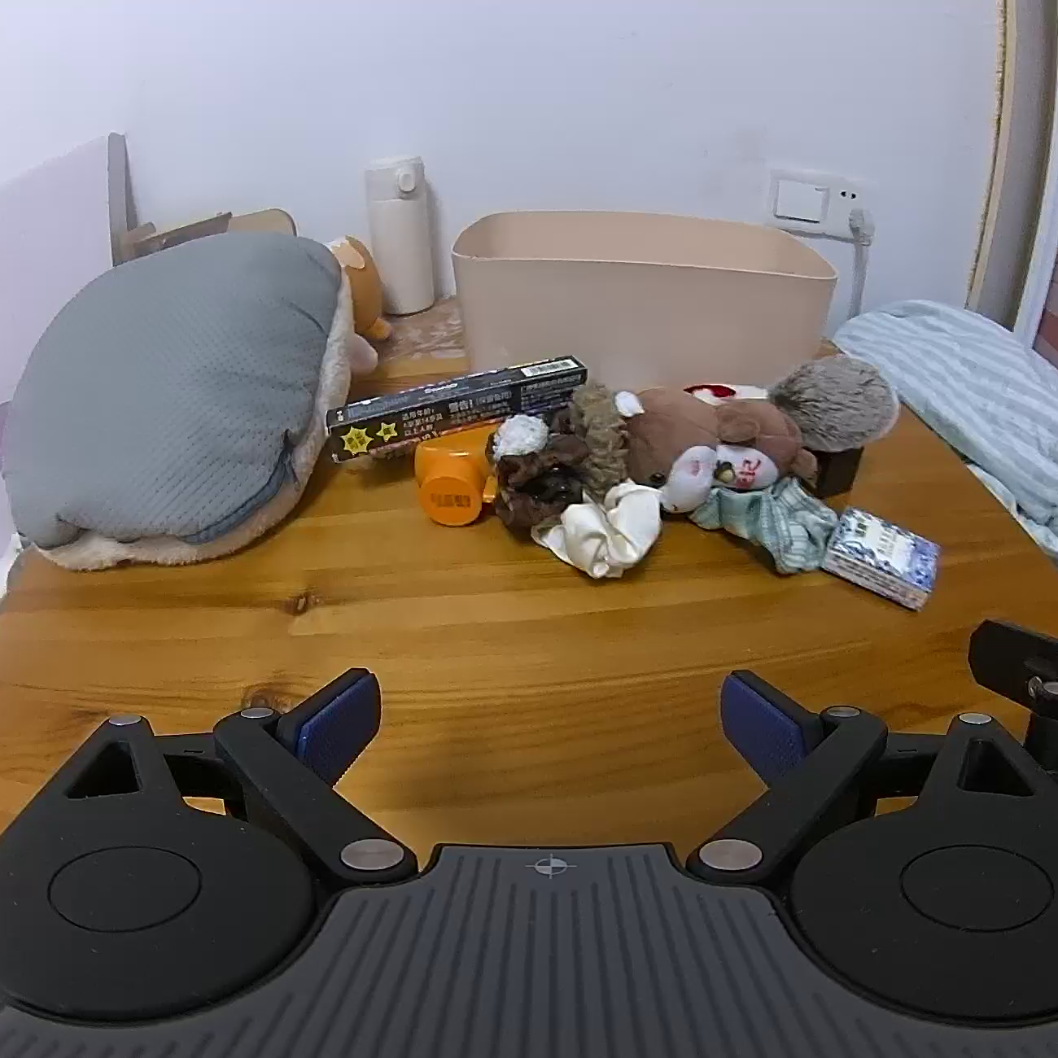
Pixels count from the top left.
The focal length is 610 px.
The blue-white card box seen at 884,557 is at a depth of 30.2 cm.
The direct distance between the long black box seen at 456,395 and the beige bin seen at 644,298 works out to 15.3 cm.
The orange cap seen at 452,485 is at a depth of 32.7 cm.
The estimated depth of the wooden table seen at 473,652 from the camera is 27.8 cm.
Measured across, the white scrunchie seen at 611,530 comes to 4.0 cm.
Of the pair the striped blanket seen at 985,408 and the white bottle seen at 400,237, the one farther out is the white bottle.
